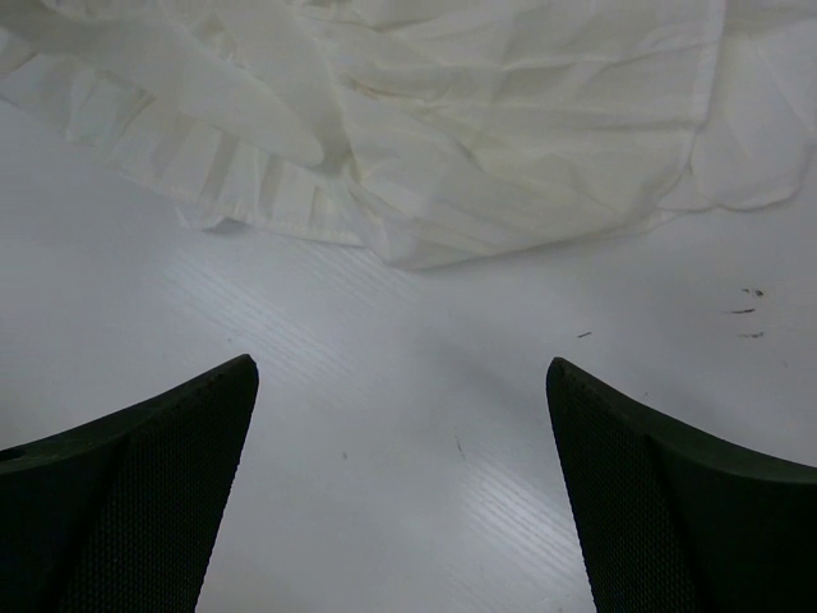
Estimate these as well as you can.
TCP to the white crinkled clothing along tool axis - 13.1 cm
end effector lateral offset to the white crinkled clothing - 0.9 cm right
